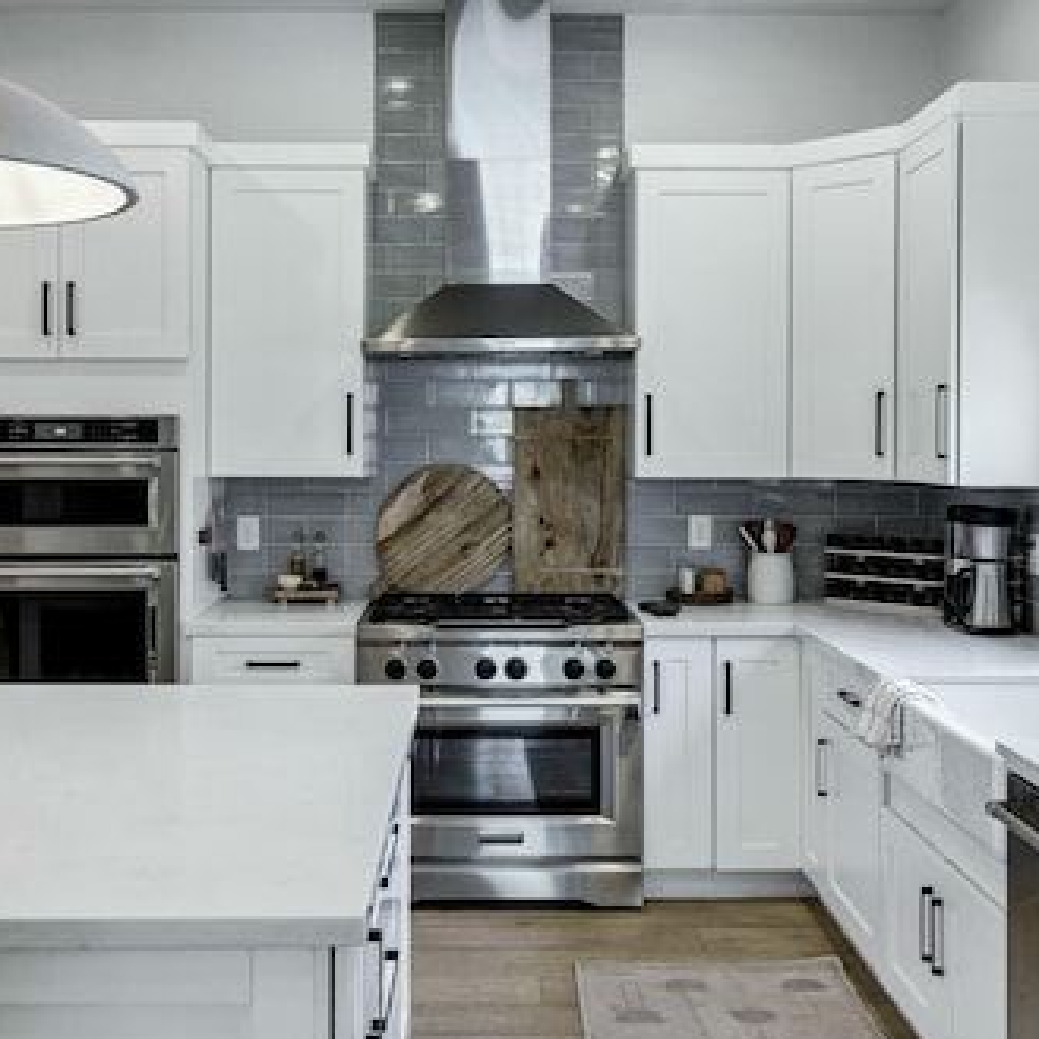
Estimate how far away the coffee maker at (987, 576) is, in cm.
381.1
